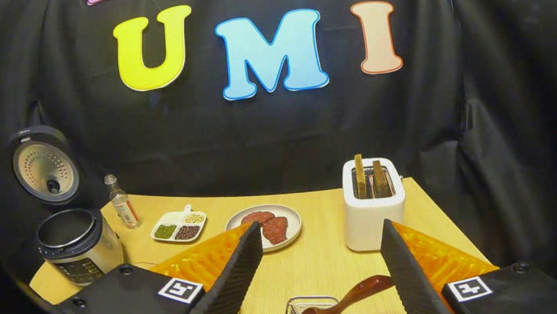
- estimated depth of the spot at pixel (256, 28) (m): 0.708
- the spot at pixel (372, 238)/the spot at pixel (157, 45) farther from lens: spot at pixel (157, 45)
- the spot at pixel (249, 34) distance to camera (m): 0.713
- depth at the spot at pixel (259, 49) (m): 0.731
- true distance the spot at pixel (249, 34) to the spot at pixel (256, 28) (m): 0.031
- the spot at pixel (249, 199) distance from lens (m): 0.789
